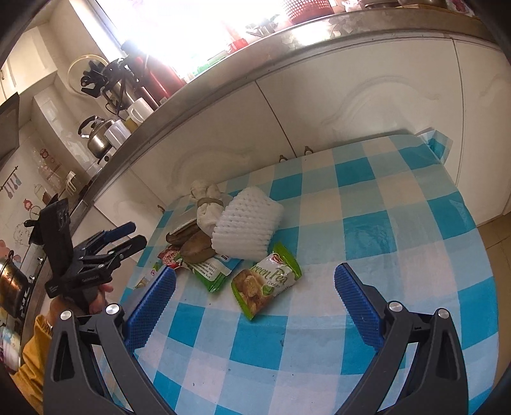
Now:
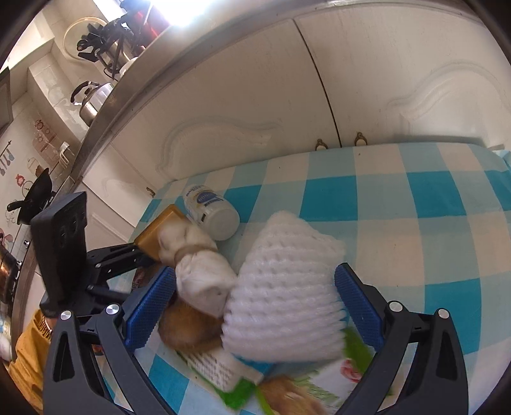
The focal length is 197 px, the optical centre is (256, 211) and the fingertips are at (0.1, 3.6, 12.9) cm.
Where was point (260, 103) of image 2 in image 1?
[240, 135]
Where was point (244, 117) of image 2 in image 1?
[231, 146]
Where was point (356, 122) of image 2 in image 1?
[303, 140]
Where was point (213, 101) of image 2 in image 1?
[210, 136]
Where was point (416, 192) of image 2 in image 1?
[339, 173]
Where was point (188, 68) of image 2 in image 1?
[192, 115]
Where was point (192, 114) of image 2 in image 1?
[196, 146]
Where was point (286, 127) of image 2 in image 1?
[259, 150]
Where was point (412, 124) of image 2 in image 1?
[342, 132]
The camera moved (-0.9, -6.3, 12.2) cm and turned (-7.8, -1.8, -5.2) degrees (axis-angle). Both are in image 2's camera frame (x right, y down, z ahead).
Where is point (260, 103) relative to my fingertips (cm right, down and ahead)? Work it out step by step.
Match in image 1: (240, 135)
Lens distortion: too large to triangulate
Estimated depth ≈ 21.2 cm
Right of the camera ≈ 0.4 cm
Down from the camera ≈ -13.1 cm
From the fingertips = (right, down, depth) - fingertips = (0.4, -13.1, 21.2) - (0.1, 3.6, 12.9) = (0.3, -16.7, 8.3) cm
Between the fingers? no
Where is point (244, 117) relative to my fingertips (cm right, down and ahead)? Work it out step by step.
Match in image 1: (231, 146)
Lens distortion: small
Without the rotation = (231, 146) rotated by (7.8, 1.8, 5.2) degrees = (244, 113)
Disparity in y = 113 - 117 = -4 px, too small to triangulate
Estimated depth ≈ 23.3 cm
Right of the camera ≈ -1.6 cm
Down from the camera ≈ -12.1 cm
From the fingertips = (right, down, depth) - fingertips = (-1.6, -12.1, 23.3) - (0.1, 3.6, 12.9) = (-1.7, -15.7, 10.4) cm
Between the fingers? no
